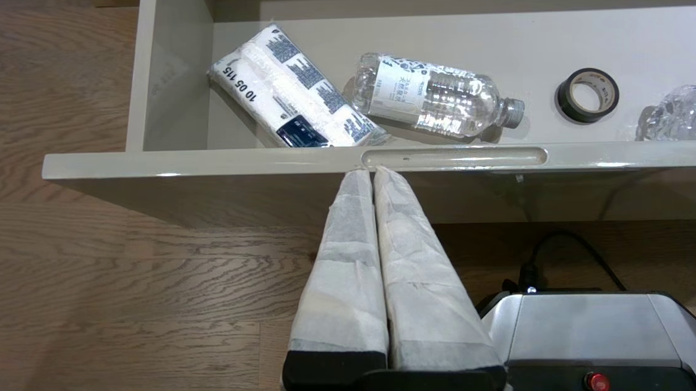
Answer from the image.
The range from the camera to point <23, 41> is 101.6cm.
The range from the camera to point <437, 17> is 54.8cm.
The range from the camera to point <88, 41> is 101.0cm.
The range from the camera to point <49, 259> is 87.7cm.
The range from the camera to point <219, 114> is 51.7cm.
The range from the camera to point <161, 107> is 38.5cm.
